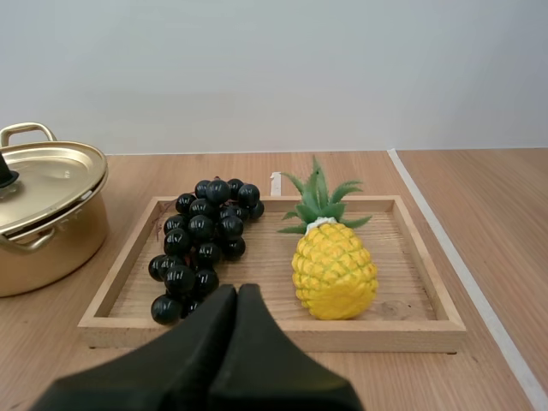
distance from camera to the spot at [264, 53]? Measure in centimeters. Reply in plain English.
Close to 40.6 cm.
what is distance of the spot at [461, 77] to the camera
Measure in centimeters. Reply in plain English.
Looks like 41.8 cm.
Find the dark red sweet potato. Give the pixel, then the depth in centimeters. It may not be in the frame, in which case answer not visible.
not visible
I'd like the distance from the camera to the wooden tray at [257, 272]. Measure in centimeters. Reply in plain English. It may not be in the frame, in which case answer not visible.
That's 28.3 cm.
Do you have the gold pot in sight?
yep
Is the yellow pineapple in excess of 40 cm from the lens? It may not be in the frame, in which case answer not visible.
nope
